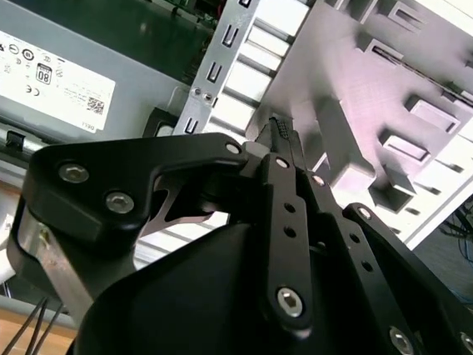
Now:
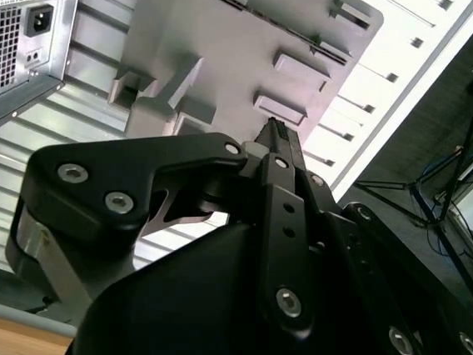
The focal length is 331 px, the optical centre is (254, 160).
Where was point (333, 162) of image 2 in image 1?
[439, 191]
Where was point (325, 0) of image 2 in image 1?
[464, 53]
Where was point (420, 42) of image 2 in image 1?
out of view
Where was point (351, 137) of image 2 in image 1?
[462, 169]
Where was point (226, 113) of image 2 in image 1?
hidden
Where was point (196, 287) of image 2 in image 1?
on the gripper
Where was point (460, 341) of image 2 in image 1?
on the gripper
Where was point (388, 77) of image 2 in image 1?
out of view
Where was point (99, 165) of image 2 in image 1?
on the gripper
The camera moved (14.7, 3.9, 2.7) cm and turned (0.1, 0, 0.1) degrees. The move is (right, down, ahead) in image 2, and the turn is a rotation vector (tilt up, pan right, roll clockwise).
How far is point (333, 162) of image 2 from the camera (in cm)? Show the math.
Same point in image 1: (439, 191)
Lens distortion: small
Corrected for the turn = (439, 191) rotated by (-0.1, 0, -0.1) degrees = (439, 191)
Disparity in x = 439 − 333 = 106 px
Pixels from centre = 439 − 254 = 185 px
Depth = (focal length × move right − pixels from centre × move ahead) ÷ disparity = (331 × 14.7 − 185 × 2.7) ÷ 106 = (4865.7 − 499.5) ÷ 106 = 4366.2 ÷ 106 = 41.2 cm
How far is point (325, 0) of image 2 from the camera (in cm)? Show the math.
Same point in image 1: (464, 53)
Lens distortion: small
Corrected for the turn = (464, 53) rotated by (-0.1, 0, -0.1) degrees = (464, 53)
Disparity in x = 464 − 325 = 139 px
Pixels from centre = 464 − 254 = 210 px
Depth = (focal length × move right − pixels from centre × move ahead) ÷ disparity = (331 × 14.7 − 210 × 2.7) ÷ 139 = (4865.7 − 567) ÷ 139 = 4298.7 ÷ 139 = 30.9 cm
